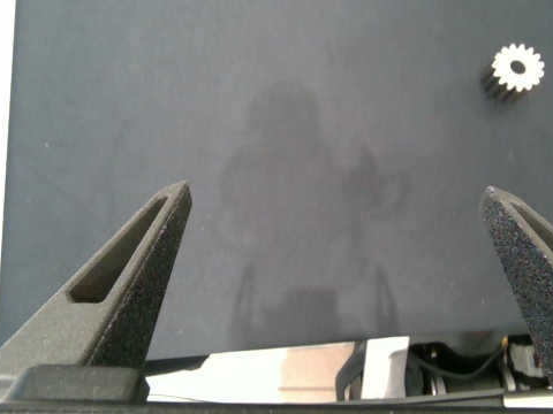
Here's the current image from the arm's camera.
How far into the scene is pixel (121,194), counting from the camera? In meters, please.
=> About 0.332 meters from the camera.
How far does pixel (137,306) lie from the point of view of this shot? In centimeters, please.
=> About 8.6 centimeters.
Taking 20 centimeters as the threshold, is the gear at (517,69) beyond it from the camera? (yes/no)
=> Yes.
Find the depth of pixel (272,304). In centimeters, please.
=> Approximately 30.6 centimeters.
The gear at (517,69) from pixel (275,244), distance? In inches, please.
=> Roughly 10.2 inches in a straight line.
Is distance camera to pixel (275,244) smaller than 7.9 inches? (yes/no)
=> No.
